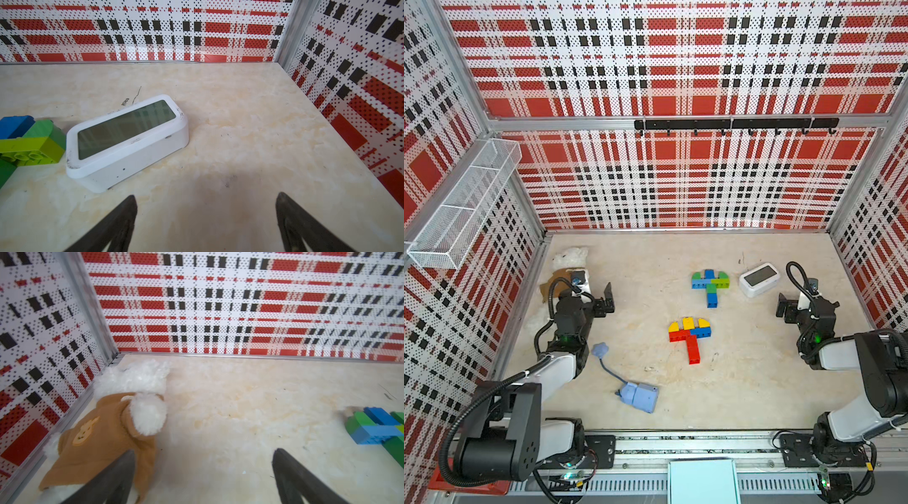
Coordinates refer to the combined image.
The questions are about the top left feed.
Quick check: width of the clock at column 126, row 141 (millimetres)?
80mm
how far away is the clock at column 126, row 141 from the camera in this shot
Use millimetres.
156mm
